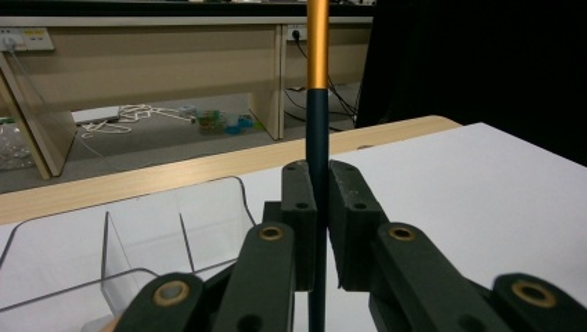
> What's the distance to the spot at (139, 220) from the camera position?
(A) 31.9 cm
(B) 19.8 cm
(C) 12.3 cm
(B) 19.8 cm
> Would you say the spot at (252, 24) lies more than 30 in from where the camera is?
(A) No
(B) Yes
(B) Yes
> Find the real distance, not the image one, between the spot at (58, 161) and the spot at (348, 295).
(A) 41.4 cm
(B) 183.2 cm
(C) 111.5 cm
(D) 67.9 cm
(B) 183.2 cm
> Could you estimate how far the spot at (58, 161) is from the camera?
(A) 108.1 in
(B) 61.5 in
(B) 61.5 in
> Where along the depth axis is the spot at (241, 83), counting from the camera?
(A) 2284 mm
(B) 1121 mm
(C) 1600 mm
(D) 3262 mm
(C) 1600 mm
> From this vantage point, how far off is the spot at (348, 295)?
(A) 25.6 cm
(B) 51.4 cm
(A) 25.6 cm
